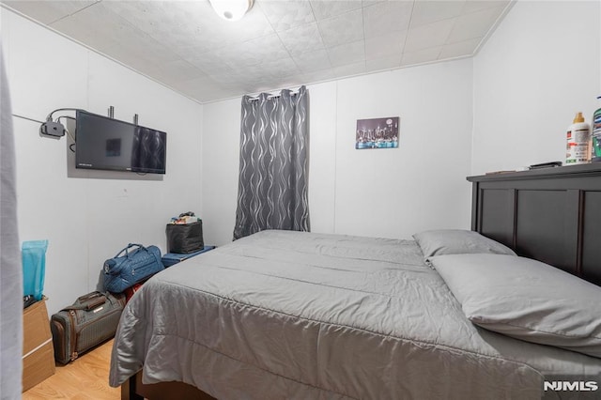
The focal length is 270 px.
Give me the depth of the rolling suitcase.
160 centimeters
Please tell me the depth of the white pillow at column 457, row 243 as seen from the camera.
139 centimeters
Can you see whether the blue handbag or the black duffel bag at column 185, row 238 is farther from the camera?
The black duffel bag
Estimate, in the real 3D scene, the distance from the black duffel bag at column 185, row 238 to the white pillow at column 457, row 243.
204 centimeters
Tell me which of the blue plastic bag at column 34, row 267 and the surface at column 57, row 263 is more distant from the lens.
The surface at column 57, row 263
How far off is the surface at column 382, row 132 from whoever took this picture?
218 centimeters
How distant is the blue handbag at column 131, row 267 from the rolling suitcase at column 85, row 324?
41 centimeters
